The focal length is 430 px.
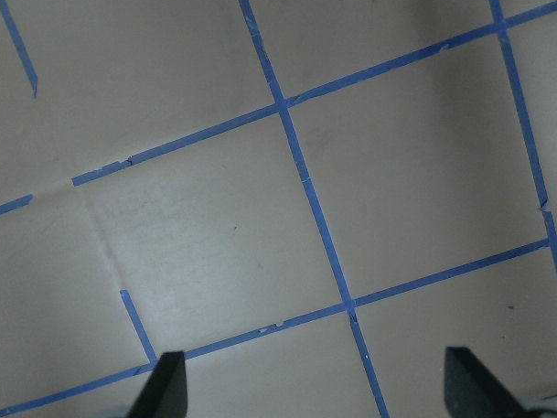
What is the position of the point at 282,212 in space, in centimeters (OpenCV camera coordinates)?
(0.4, 0.4, 48.1)

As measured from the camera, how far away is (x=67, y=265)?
505mm

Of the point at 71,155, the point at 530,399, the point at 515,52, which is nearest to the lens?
the point at 515,52

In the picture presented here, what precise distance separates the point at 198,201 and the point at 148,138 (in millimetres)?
88

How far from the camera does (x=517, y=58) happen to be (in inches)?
17.27

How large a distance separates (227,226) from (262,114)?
0.432ft

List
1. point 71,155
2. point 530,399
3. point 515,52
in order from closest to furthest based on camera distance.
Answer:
point 515,52 → point 71,155 → point 530,399

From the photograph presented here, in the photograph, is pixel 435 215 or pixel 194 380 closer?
pixel 435 215

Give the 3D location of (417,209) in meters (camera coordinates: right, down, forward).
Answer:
(0.155, 0.000, 0.474)

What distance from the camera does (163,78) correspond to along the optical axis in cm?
45.9

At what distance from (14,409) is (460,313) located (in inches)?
22.47

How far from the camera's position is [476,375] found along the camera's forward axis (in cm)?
12.3

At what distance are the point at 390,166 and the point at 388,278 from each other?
0.427ft

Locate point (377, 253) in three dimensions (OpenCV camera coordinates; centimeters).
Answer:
(11.3, 5.1, 48.6)

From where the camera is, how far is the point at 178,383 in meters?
0.137

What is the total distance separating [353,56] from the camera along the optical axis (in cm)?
44.6

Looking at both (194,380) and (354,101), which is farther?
(194,380)

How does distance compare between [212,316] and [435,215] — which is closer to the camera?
[435,215]

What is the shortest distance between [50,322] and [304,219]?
33.4 cm

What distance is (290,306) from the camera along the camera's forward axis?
503mm

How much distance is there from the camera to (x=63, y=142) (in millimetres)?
476

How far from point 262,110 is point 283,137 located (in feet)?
0.124

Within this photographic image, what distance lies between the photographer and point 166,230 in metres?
0.491
